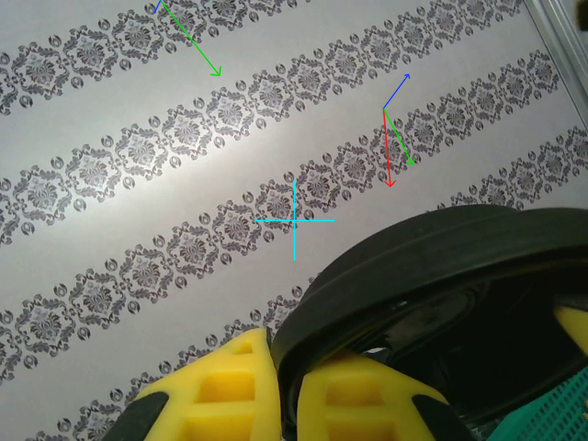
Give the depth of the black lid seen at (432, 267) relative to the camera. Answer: It's about 6.1 centimetres away.
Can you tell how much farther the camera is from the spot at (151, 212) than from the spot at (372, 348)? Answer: Approximately 33.2 centimetres.
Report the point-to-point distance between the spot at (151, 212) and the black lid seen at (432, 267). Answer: It comes to 42.2 centimetres.
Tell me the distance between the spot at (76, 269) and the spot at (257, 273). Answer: About 21.0 centimetres, straight-line.
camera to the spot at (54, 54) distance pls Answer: Its depth is about 43.2 centimetres.
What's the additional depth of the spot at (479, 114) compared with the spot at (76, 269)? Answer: The spot at (479, 114) sits 12.6 centimetres further back.
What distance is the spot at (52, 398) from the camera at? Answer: Roughly 39.7 centimetres from the viewpoint.
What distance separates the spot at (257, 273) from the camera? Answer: Its depth is about 45.6 centimetres.
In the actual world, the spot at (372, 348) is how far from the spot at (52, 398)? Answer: That's roughly 43.8 centimetres.
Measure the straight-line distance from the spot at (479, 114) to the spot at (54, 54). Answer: That's roughly 58.3 centimetres.
